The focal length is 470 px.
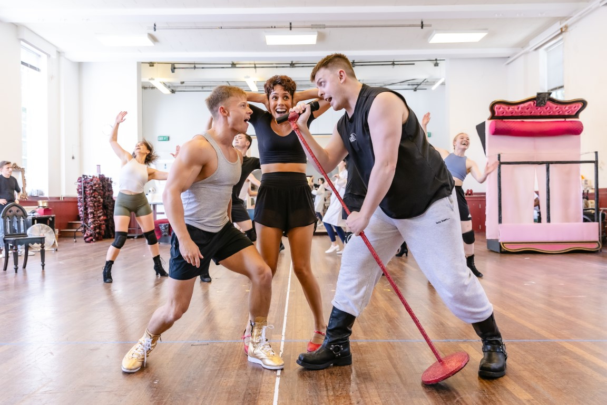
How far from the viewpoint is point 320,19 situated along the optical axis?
378 inches

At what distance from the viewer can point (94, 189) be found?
10.6 meters

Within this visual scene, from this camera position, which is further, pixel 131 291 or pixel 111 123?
pixel 111 123

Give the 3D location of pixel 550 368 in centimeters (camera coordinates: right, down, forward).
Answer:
(118, 79, 223)

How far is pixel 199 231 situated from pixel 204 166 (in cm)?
31

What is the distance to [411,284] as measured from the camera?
4637 mm

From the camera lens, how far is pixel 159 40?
1116 centimetres

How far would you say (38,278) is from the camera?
17.1ft

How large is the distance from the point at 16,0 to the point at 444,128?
1319 cm

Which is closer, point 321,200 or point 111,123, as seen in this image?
point 321,200

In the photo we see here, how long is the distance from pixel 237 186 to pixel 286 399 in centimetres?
311

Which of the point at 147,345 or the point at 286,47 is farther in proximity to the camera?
the point at 286,47

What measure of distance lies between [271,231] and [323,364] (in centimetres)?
73

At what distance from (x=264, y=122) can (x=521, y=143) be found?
635 centimetres

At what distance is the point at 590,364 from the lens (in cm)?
229

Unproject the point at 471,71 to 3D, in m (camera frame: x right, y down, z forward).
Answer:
(4.50, -3.51, 12.59)

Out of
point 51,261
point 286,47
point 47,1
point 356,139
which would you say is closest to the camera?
point 356,139

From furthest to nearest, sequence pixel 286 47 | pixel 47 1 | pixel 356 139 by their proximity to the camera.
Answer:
pixel 286 47
pixel 47 1
pixel 356 139

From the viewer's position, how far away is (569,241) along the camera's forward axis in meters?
7.22

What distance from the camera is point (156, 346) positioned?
2.69m

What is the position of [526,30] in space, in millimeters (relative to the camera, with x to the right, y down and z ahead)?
(5051, -3892, 10656)

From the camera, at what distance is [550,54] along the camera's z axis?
1105cm

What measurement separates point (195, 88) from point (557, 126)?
12.3m
